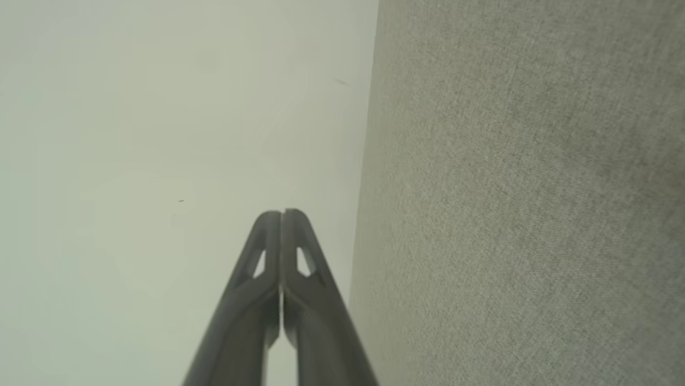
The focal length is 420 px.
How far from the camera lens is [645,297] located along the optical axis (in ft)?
0.452

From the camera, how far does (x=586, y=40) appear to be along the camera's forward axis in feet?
0.517

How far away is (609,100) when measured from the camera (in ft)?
0.488

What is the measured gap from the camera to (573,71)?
0.164 metres

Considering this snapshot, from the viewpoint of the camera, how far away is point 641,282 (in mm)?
139

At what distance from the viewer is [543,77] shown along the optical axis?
0.179 m

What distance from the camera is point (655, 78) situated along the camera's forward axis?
13.2 centimetres

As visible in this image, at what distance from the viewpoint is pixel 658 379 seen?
132mm

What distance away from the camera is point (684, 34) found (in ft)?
0.407
